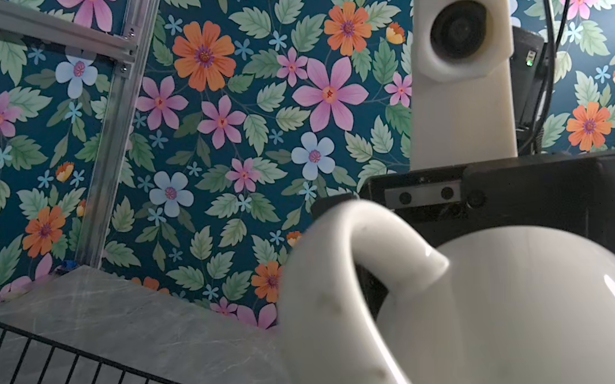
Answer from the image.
Camera-to-pixel (x=98, y=110) range?
A. 1335 millimetres B. 2229 millimetres C. 800 millimetres

C.

Tell me the distance from the viewpoint to pixel (x=200, y=98).
A. 469 millimetres B. 270 millimetres C. 1416 millimetres D. 815 millimetres

D.

Need to know how much deeper pixel (x=207, y=339) is than pixel (x=62, y=377).
A. 79 millimetres B. 357 millimetres C. 168 millimetres D. 757 millimetres

C.

Checking: how far is pixel (x=18, y=311) from my camera right now?
A. 701 millimetres B. 451 millimetres

A.

